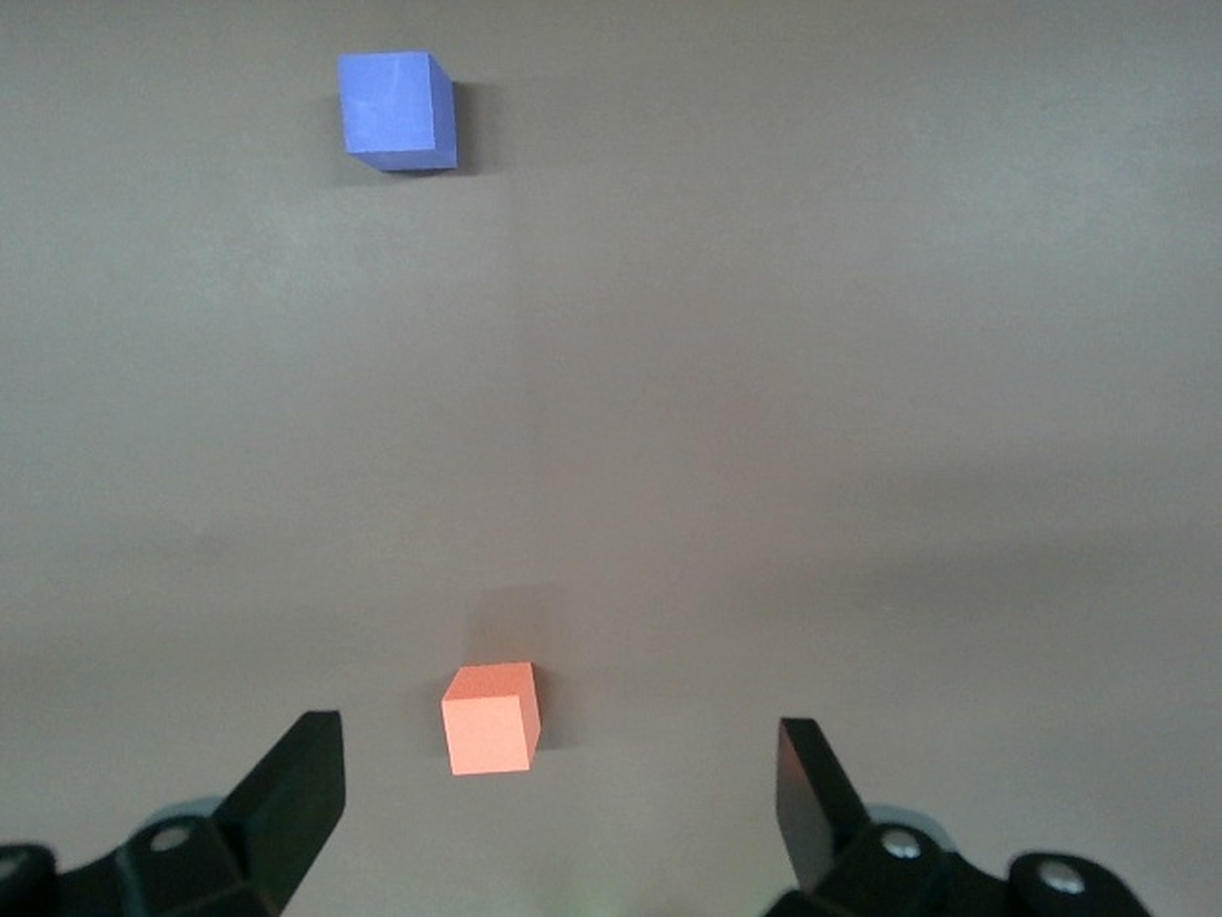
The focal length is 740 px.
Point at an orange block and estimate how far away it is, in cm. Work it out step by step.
Pixel: (491, 719)
Opposite edges: (487, 666), (496, 772)
Size in pixels = √((496 - 487)² + (772 - 666)²) = 106 px
True size ≈ 8.2 cm
Depth = focal length · true size / size in pixels = 740 · 8.2 / 106 = 57.2 cm
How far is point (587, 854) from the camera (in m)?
0.647
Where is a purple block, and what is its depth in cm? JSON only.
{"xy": [398, 109], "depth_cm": 47.5}
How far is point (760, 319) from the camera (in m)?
0.554
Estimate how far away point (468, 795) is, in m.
0.639
